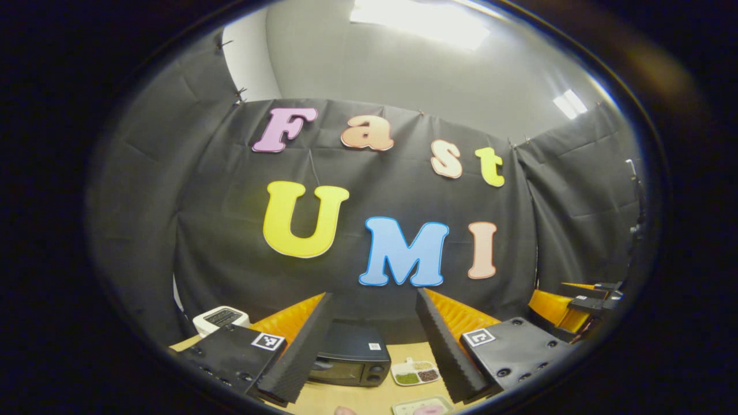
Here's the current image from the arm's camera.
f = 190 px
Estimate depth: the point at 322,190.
71.1 centimetres
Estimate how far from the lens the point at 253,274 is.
58.8 centimetres
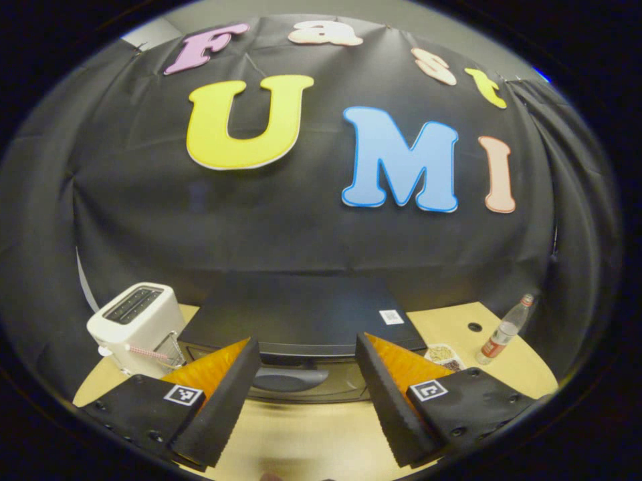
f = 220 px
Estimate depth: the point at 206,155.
42.3 centimetres
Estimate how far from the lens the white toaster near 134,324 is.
22.6 centimetres
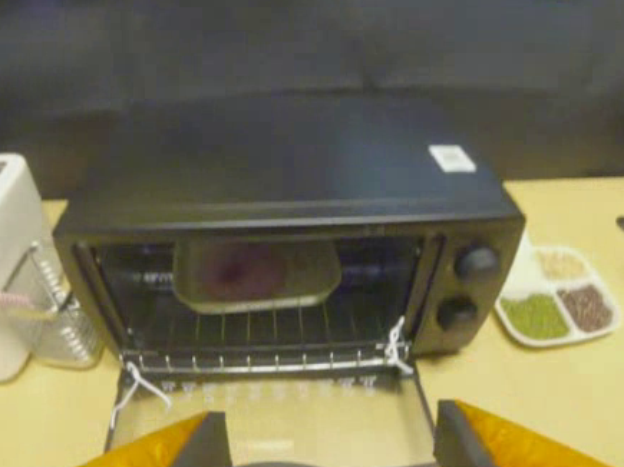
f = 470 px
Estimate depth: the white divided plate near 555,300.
45.8 centimetres
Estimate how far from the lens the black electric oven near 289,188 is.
33.2 centimetres
